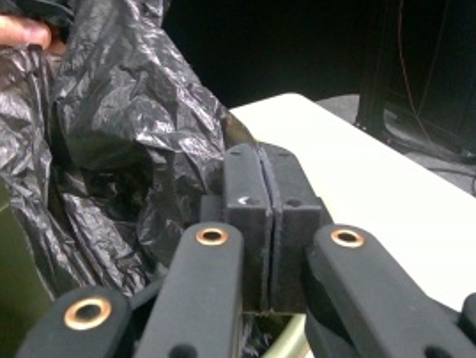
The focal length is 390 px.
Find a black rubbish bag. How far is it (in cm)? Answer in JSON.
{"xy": [103, 132], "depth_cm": 15.1}
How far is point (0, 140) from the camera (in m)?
0.17
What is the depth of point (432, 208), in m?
0.46
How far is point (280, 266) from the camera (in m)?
0.08
